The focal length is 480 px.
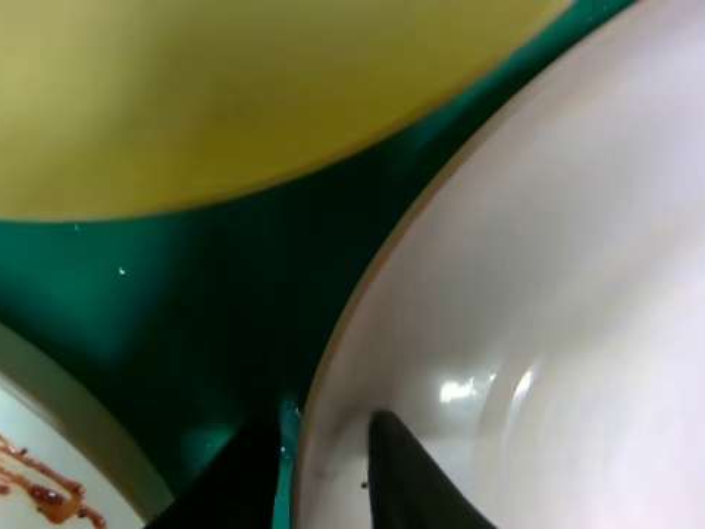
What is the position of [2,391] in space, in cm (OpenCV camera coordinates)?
(-6.3, 2.3, 8.1)

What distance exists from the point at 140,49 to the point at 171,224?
29 millimetres

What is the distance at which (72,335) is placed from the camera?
0.09 meters

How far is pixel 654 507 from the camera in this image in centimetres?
10.9

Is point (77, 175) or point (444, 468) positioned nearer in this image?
point (77, 175)

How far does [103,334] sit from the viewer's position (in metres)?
0.09

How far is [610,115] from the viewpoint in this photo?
3.05 inches

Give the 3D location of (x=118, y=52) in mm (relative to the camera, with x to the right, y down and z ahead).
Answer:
(-36, -33, 72)

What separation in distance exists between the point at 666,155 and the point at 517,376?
4.6cm

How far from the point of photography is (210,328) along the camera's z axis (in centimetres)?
9.0

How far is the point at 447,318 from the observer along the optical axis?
87 millimetres

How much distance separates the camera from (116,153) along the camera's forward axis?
0.08 m

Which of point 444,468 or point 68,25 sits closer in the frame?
point 68,25

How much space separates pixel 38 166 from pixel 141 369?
4.1cm

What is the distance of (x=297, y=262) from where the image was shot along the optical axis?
8.7cm

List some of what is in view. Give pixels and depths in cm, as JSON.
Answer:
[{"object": "yellow-green plate", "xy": [219, 88], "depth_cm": 7.5}]

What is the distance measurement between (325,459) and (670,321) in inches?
2.78
